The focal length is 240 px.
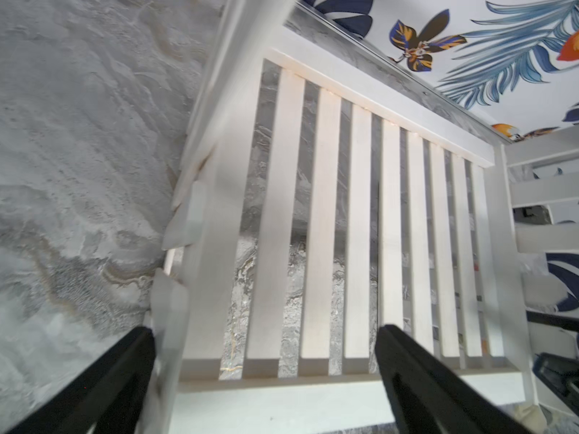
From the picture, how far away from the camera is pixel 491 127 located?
0.651 metres

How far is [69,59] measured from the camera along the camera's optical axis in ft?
0.653

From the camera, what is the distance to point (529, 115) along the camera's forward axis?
23.82 inches

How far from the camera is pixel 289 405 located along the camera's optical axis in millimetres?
123

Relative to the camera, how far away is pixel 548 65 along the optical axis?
0.472 m

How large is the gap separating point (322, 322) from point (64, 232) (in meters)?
0.214

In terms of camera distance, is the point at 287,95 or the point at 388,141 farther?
the point at 388,141

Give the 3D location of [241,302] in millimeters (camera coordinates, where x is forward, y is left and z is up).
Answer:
(253, 52, -82)

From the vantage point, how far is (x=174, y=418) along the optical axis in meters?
0.093

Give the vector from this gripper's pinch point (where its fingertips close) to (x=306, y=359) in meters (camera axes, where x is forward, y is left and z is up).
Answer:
(0.043, -0.018, -0.028)

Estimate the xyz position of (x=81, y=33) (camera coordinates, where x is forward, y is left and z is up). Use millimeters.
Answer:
(206, 200, 165)

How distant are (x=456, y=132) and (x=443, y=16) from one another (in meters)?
0.294

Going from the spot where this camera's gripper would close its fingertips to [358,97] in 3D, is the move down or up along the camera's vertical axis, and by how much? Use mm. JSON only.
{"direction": "up", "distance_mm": 126}

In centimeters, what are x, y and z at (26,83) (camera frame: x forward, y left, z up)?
(18.1, 22.6, 10.8)

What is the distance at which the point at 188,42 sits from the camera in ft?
0.851

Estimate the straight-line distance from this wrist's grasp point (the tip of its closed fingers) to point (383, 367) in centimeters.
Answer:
4.6

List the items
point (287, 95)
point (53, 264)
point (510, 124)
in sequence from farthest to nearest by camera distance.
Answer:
1. point (510, 124)
2. point (53, 264)
3. point (287, 95)

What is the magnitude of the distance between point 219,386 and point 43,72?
0.278m

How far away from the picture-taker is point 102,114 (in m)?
0.208

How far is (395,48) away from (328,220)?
450 millimetres

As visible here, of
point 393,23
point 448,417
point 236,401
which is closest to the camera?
point 448,417

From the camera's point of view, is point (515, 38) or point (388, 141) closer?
point (388, 141)

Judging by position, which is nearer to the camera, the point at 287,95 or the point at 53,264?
the point at 287,95

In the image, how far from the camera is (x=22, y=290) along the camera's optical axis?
16.9 centimetres

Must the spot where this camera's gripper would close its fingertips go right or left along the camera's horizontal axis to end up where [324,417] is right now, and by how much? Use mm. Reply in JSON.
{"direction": "right", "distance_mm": 27}

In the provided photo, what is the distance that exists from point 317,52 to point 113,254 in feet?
0.737

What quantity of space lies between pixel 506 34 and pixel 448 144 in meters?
0.365
